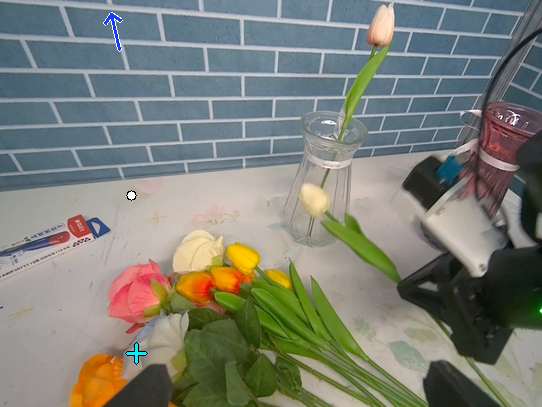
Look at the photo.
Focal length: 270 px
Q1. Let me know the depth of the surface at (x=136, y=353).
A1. Roughly 25.2 centimetres.

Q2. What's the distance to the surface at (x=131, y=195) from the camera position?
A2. Roughly 52.0 centimetres.

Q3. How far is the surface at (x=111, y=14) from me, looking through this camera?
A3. Roughly 41.7 centimetres.

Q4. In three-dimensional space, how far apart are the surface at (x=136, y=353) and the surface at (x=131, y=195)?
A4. Roughly 32.8 centimetres.

